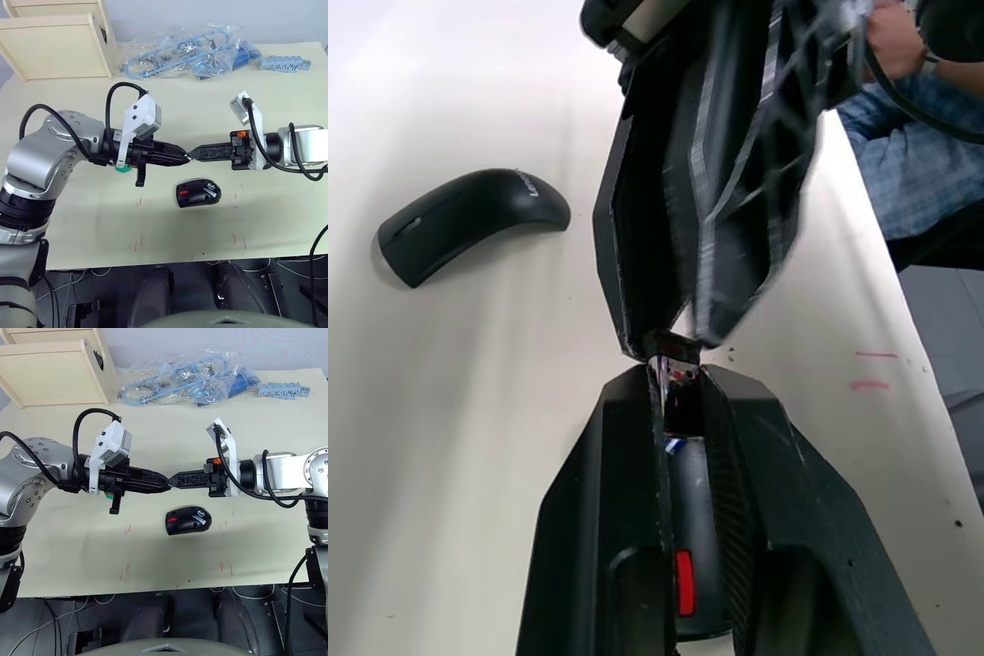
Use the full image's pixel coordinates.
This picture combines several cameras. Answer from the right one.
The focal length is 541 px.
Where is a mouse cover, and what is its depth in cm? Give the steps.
Position in the image: (469, 220)
Edges: (381, 254), (552, 187)
Size in the image = √((552 - 381)² + (254 - 187)²) = 184 px
Real size ≈ 10.5 cm
Depth = focal length × real size / size in the image = 541 × 10.5 / 184 = 30.9 cm
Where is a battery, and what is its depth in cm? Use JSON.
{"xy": [670, 396], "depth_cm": 9.1}
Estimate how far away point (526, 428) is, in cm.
24.4
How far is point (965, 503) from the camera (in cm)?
23.2
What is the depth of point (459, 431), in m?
0.242
